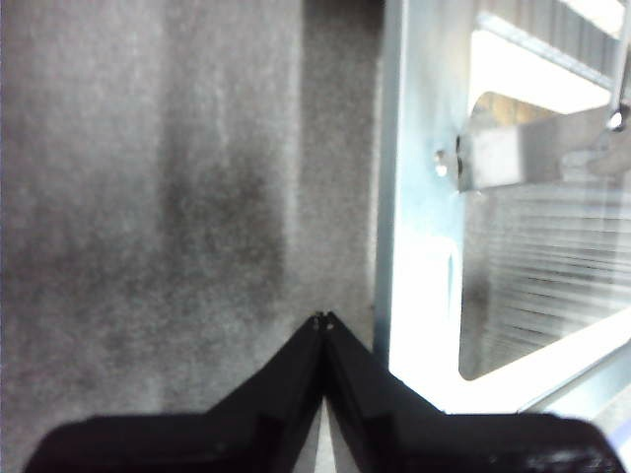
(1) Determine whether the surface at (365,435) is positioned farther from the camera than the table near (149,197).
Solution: no
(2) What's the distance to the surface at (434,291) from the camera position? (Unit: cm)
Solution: 12.6 cm
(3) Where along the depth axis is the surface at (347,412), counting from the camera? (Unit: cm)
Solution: 8.6 cm
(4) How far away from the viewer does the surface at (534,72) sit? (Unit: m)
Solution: 0.190 m
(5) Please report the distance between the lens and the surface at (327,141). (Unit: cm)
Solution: 14.2 cm
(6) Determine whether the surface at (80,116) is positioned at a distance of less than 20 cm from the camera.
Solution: yes
